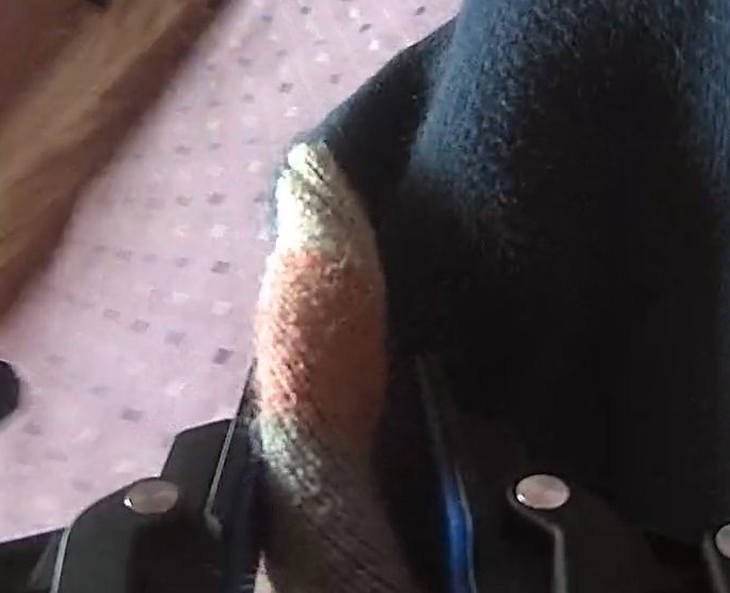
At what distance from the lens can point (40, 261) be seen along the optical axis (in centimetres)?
60.5

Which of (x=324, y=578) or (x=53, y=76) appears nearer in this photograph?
(x=324, y=578)

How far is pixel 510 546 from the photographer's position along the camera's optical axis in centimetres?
7.4

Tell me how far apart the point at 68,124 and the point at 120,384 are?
41.2cm

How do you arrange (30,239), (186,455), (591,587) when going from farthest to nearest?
(30,239), (186,455), (591,587)

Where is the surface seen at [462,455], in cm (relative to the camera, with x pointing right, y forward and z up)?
(1.3, 8.7, -2.2)

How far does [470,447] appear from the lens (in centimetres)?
8.9

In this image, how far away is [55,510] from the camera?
0.32 metres

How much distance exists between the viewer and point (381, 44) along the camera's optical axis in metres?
0.40

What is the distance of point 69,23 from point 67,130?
0.40 m

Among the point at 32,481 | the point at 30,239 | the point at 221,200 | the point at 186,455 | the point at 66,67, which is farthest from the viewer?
the point at 66,67

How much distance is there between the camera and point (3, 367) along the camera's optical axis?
176 mm

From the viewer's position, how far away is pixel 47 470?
1.160ft

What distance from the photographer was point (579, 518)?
2.92 inches

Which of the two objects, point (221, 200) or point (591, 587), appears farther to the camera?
point (221, 200)

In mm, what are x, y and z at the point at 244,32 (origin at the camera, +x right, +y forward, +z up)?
(-112, 572, 242)

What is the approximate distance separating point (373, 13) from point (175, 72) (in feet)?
1.04

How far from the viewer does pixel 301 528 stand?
0.272ft

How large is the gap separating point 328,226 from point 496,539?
0.172 ft

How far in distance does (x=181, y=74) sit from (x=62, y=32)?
436mm

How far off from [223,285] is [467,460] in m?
0.28

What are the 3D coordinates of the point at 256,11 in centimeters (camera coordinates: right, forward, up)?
(-10.3, 58.1, 26.8)
